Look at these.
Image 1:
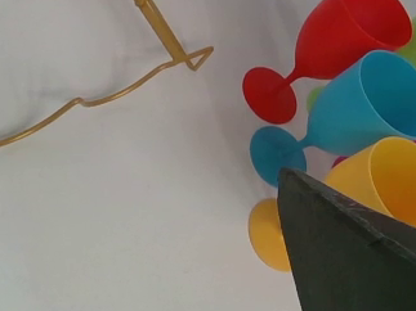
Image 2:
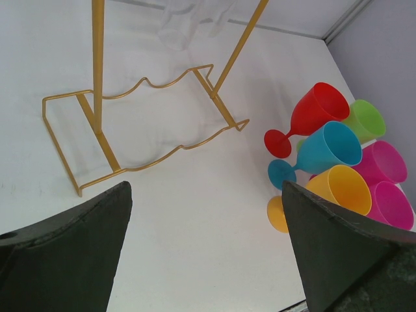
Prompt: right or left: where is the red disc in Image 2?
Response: right

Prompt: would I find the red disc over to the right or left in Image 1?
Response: right

